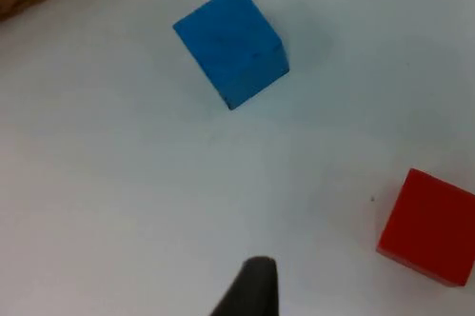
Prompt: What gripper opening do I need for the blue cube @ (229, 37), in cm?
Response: 4.8 cm.

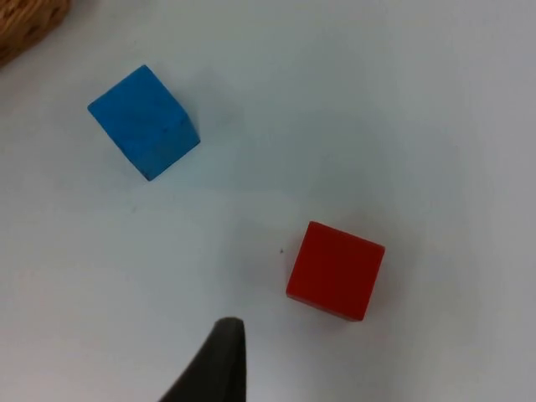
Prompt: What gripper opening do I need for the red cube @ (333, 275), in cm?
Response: 4.7 cm.

